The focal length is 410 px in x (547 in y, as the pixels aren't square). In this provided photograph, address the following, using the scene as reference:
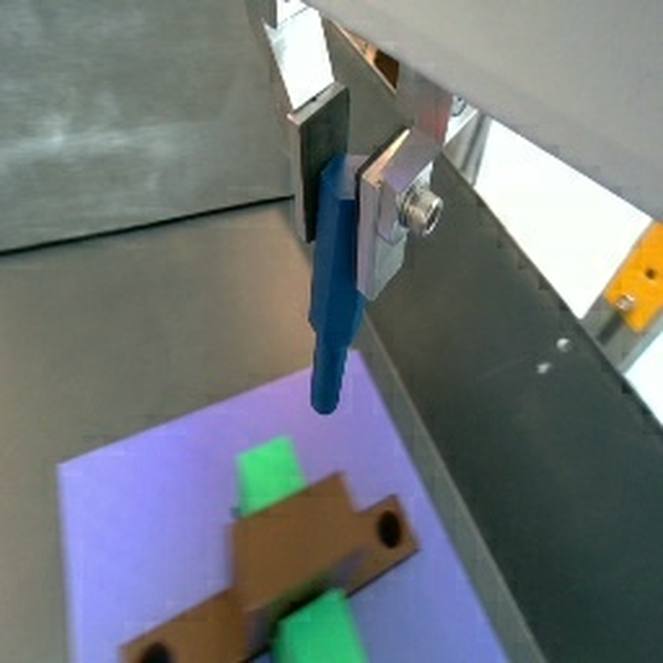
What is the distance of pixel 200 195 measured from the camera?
47.8 cm

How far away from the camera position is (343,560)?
18.9 centimetres

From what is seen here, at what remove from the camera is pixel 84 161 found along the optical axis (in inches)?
16.81

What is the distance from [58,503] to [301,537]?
0.223 m

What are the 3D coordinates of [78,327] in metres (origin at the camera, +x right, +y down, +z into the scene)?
(-0.233, -0.002, 0.380)

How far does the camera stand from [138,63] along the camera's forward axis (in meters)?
0.446

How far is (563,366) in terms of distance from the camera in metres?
0.289

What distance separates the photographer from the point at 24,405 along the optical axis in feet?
1.096

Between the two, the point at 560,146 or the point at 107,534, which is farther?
the point at 107,534

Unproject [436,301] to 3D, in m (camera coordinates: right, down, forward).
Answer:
(0.104, -0.021, 0.376)

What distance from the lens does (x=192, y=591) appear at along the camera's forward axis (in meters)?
0.239

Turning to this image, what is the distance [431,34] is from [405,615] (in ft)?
0.830

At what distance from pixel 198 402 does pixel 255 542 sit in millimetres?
199

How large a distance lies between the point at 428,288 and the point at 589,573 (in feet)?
0.680

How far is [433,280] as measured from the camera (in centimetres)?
37.9

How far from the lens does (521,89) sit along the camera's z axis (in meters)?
0.064

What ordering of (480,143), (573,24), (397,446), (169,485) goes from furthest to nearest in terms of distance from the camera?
(480,143), (397,446), (169,485), (573,24)

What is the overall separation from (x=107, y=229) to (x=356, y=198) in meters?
0.403

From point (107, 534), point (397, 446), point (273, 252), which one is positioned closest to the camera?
point (107, 534)

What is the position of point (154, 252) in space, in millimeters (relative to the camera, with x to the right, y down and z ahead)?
(-187, -65, 443)

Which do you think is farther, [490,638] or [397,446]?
[397,446]

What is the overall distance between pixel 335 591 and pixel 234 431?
0.412 ft

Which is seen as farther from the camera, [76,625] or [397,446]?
[397,446]
